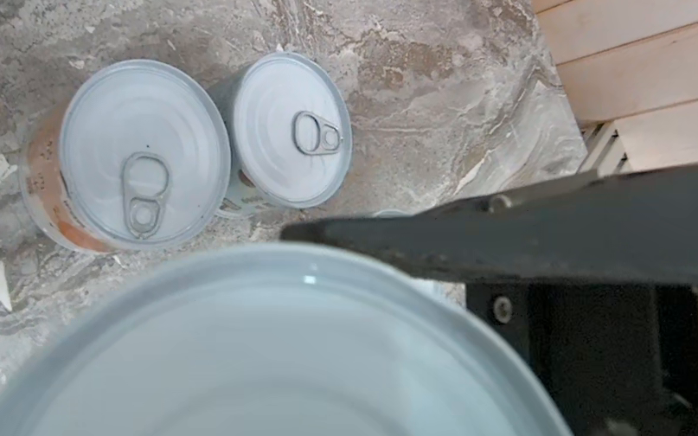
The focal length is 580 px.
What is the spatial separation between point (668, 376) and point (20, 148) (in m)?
0.259

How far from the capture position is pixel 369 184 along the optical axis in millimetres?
411

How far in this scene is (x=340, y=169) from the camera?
0.310 meters

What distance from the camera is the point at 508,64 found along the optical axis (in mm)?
554

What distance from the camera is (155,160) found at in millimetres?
239

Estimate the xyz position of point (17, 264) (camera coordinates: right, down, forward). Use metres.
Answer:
(-0.149, 0.019, 0.255)

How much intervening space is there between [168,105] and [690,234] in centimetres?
19.9

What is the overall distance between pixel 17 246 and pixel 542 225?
0.237m

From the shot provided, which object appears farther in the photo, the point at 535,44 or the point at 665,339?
the point at 535,44

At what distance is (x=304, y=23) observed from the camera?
1.249 ft

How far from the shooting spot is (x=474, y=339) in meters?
0.064

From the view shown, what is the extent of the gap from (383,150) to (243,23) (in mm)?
136

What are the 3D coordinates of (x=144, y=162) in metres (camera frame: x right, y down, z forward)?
(-0.086, -0.022, 0.236)

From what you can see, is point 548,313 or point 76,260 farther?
point 76,260

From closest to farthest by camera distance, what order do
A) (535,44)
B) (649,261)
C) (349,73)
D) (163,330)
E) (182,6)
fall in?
(163,330) → (649,261) → (182,6) → (349,73) → (535,44)

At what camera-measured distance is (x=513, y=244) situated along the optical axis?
103mm

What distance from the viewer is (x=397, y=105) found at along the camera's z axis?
1.444 ft

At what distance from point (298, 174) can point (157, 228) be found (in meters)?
0.079

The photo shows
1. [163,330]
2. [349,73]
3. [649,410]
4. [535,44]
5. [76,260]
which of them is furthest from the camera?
[535,44]

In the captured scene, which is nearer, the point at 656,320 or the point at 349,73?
the point at 656,320

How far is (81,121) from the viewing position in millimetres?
218

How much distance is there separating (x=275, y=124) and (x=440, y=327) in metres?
0.231

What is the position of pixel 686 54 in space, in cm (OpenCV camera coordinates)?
(35.2, -16.4, 62.3)
